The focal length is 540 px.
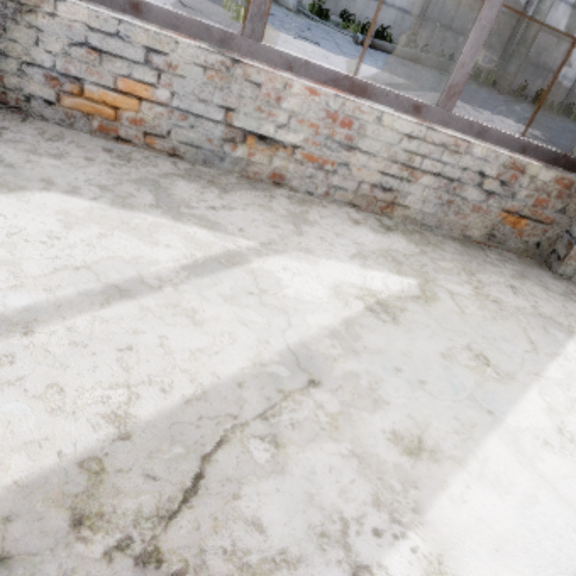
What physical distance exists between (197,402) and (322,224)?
179 centimetres

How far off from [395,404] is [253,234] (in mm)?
1347

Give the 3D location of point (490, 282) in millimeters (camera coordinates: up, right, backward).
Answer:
(37, 1421, -3647)

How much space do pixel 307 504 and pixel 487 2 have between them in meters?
3.03

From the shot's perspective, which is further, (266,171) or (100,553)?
(266,171)

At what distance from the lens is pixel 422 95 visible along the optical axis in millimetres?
12950

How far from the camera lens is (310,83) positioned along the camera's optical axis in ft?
11.3

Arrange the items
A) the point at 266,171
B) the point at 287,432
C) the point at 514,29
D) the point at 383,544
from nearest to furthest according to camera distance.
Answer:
1. the point at 383,544
2. the point at 287,432
3. the point at 266,171
4. the point at 514,29

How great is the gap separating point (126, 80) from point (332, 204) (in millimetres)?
1454

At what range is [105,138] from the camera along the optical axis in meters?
3.59

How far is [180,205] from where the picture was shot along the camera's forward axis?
3226mm

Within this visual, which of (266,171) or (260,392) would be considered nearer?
(260,392)

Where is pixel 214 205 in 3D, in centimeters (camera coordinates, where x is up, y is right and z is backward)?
(47, -41, -334)

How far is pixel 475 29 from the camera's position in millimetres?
3339

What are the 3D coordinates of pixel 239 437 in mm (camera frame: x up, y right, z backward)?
(-564, -170, -2014)

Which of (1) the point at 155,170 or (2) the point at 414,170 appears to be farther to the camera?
(2) the point at 414,170

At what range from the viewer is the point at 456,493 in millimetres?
2060

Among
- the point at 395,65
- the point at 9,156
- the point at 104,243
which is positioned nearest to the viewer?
the point at 104,243

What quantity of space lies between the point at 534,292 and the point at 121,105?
9.73ft

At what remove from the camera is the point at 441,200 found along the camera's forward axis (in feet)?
12.7

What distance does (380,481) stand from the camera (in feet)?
6.60

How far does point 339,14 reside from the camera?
647 inches

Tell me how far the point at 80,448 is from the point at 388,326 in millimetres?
1634
